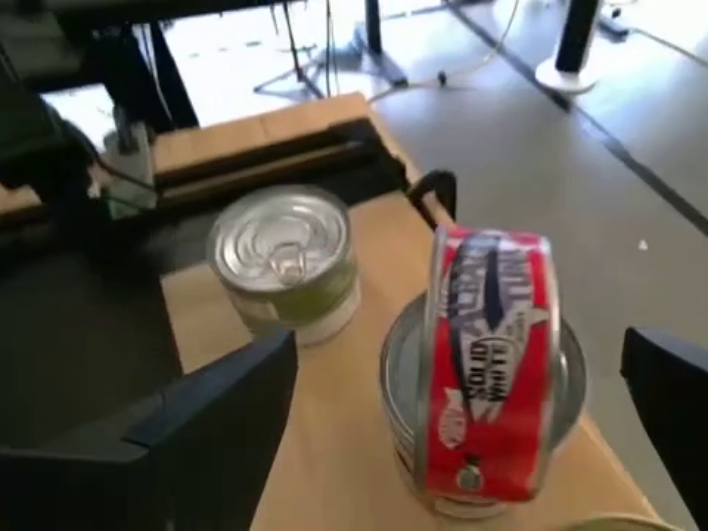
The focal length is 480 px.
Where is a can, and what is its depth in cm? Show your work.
Location: (282, 258)
Opposite edges: (219, 277), (352, 255)
Apparent span = √((352 − 219)² + (277 − 255)²) = 135 px
Physical span ≈ 7.8 cm
Depth = focal length × physical span ÷ apparent span = 480 × 7.8 ÷ 135 = 27.7 cm
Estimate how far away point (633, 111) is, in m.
2.32
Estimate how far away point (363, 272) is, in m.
0.36
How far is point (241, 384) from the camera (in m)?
0.08
